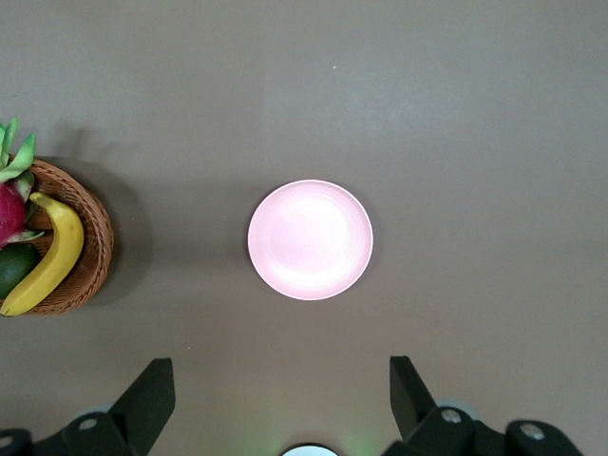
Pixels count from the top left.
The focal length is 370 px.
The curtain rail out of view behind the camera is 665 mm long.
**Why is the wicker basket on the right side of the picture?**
The wicker basket is actually on the left side of the picture.

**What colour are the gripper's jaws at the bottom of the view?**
The gripper's jaws are black.

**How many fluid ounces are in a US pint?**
16 fluid ounces

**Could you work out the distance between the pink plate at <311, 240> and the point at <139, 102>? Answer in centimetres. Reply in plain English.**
Somewhere around 33.7 cm.

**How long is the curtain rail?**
665 mm

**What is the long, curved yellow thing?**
A banana

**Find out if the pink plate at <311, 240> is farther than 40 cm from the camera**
yes

